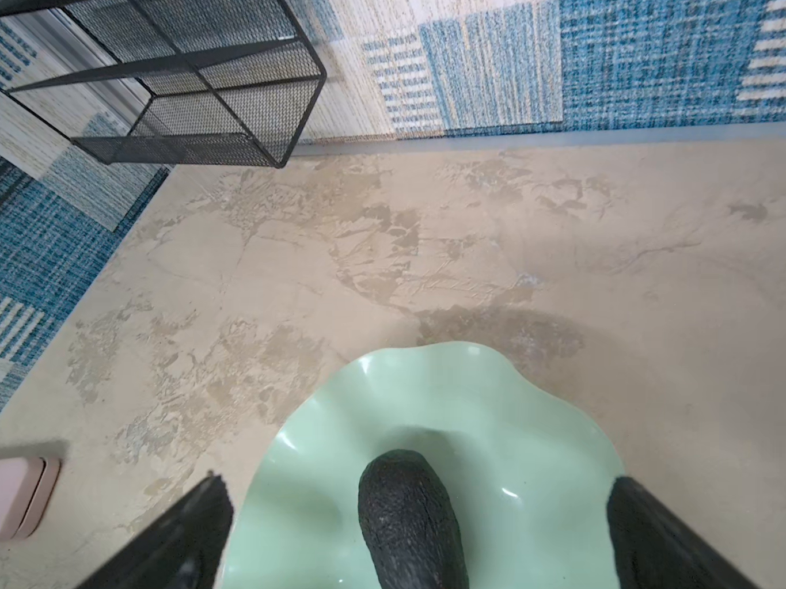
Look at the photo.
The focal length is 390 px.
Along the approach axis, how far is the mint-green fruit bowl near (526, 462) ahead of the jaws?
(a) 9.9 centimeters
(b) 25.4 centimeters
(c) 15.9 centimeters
(a)
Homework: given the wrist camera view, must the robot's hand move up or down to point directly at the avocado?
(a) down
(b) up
(a)
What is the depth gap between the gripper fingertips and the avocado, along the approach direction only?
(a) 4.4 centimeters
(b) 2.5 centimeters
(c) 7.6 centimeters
(c)
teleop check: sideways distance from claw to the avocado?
Left: 0.4 centimeters
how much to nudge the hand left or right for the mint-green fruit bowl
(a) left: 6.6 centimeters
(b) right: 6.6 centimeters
(b)
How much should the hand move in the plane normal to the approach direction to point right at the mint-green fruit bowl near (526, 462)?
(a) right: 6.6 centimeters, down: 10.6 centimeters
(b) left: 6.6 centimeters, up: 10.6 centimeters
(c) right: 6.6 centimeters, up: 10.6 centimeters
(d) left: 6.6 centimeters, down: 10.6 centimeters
(a)
